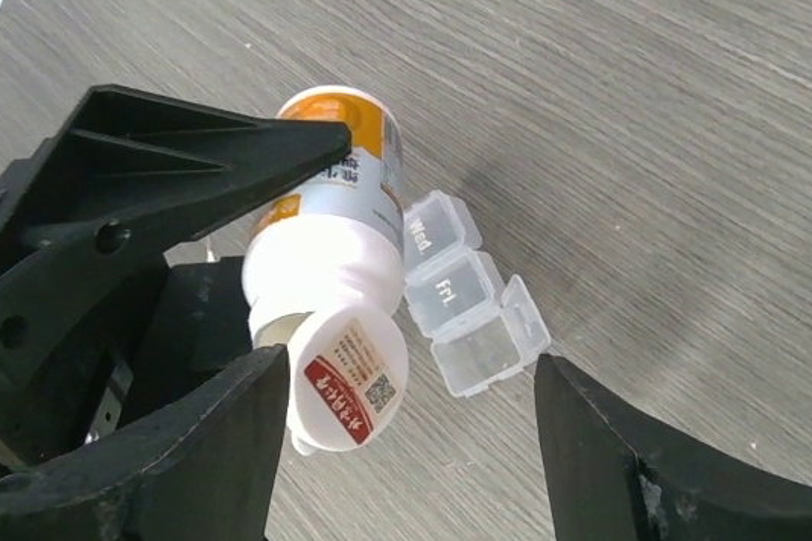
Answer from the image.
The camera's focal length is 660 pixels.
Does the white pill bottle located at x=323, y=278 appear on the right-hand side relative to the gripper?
no

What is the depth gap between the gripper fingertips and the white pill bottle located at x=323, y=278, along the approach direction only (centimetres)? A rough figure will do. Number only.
3

